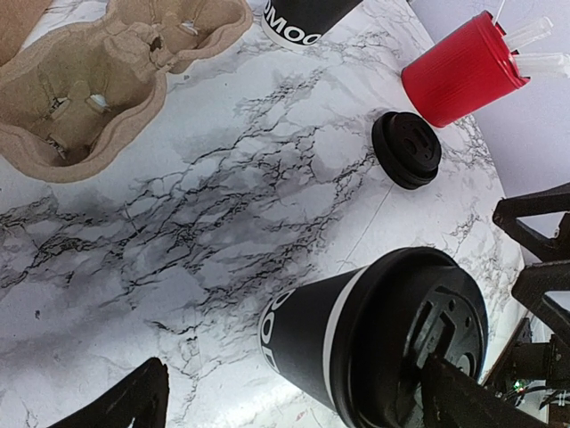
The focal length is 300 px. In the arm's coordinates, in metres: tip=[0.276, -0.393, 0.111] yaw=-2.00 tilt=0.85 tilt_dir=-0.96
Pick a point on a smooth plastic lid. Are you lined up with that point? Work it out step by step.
Smooth plastic lid: pixel (406, 144)
Going straight down, the gripper lands at: (215, 341)
Gap right in the picture ≈ 0.177 m
Gap up in the picture ≈ 0.175 m
Picture right, in the arm's axes = (cos(yaw), sin(yaw)) = (cos(-2.00), sin(-2.00)) = (-0.416, -0.909)
Picture up, in the arm's axes = (-sin(yaw), cos(yaw)) = (0.909, -0.416)
Move = gap right · picture right + gap up · picture up = 0.177 · (-0.416, -0.909) + 0.175 · (0.909, -0.416) = (0.085, -0.234) m
Goal = tip + move = (0.276, -0.393) + (0.085, -0.234) = (0.361, -0.627) m
Distance to move = √(0.085² + (-0.234)²) = 0.249 m
Lined up (within 0.02 m)? 0.249 ≥ 0.02, so no
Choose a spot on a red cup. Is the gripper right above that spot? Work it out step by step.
Red cup: pixel (468, 70)
Going straight down, the gripper lands at: (215, 341)
Gap right in the picture ≈ 0.250 m
Gap up in the picture ≈ 0.273 m
Picture right, in the arm's axes = (cos(yaw), sin(yaw)) = (cos(-2.00), sin(-2.00)) = (-0.416, -0.909)
Picture up, in the arm's axes = (-sin(yaw), cos(yaw)) = (0.909, -0.416)
Move = gap right · picture right + gap up · picture up = 0.250 · (-0.416, -0.909) + 0.273 · (0.909, -0.416) = (0.144, -0.341) m
Goal = tip + move = (0.276, -0.393) + (0.144, -0.341) = (0.420, -0.734) m
Distance to move = √(0.144² + (-0.341)²) = 0.370 m
Lined up (within 0.02 m)? 0.370 ≥ 0.02, so no
